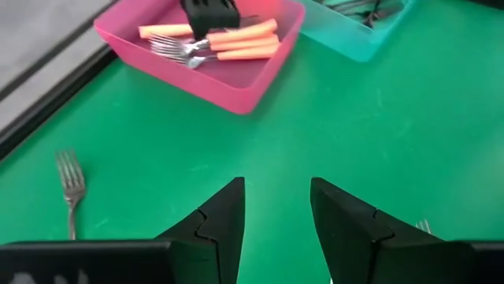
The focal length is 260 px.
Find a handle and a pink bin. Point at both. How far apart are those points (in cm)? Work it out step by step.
Handle: pixel (256, 31), depth: about 40.7 cm
Pink bin: pixel (244, 74), depth: about 39.7 cm
Gap across the image: about 7.5 cm
Depth gap = 40.7 - 39.7 = 1.0 cm
Total distance = sqrt(gap across the image^2 + depth gap^2) = sqrt(7.5^2 + 1.0^2) = 7.6 cm
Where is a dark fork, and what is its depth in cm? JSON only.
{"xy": [68, 166], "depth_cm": 32.2}
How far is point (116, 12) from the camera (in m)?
0.378
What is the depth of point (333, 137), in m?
0.347
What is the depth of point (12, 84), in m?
1.488
